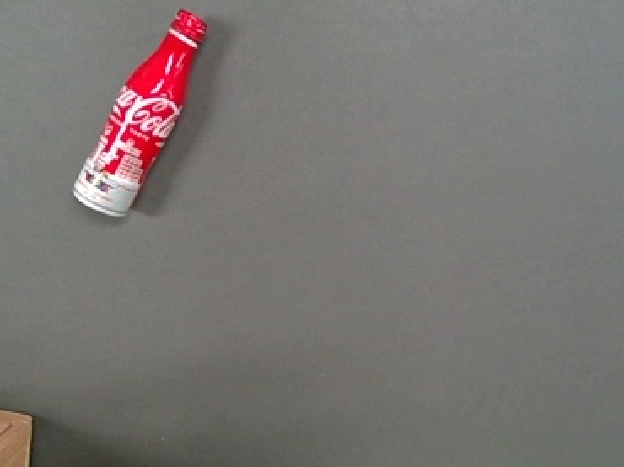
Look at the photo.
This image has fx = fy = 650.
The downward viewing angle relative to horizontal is 80°.
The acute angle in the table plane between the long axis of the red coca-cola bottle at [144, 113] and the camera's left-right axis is 59°.
